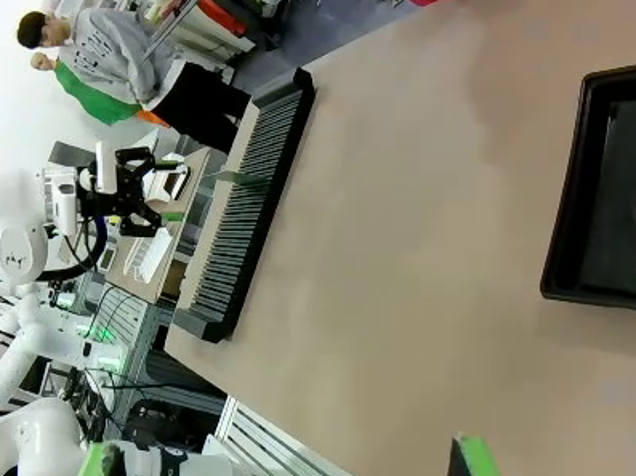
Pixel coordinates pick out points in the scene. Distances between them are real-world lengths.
Query: I want to know how far the spot at pixel column 380, row 154 is from the spot at pixel column 516, row 217.
Result: ~26.5 cm
Query: The spot at pixel column 162, row 412 is how far from the camera?
Result: Depth: 233.3 cm.
Query: distance from camera to the spot at pixel column 516, row 217?
Result: Maybe 49.9 cm.
